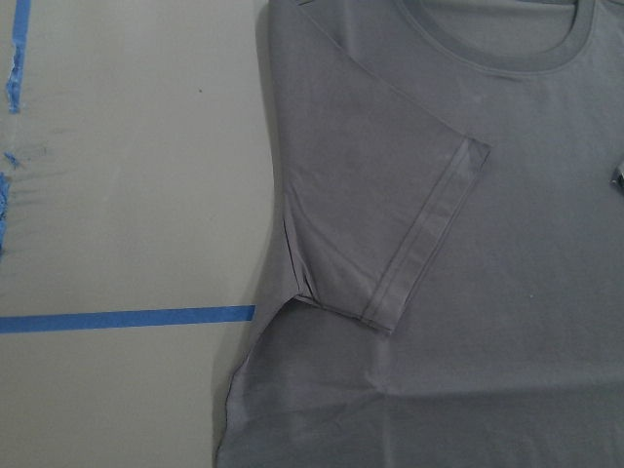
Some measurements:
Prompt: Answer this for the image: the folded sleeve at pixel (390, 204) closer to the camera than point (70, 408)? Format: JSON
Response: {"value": false}

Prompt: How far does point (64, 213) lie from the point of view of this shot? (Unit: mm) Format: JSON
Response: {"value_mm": 300}

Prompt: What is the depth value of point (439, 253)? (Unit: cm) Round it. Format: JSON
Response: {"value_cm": 33}

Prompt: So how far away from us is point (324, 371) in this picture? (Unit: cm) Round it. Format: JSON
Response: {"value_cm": 30}

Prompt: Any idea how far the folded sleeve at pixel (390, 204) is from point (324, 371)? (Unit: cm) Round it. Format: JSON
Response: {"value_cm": 13}

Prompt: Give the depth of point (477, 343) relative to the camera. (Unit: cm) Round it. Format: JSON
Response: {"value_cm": 32}

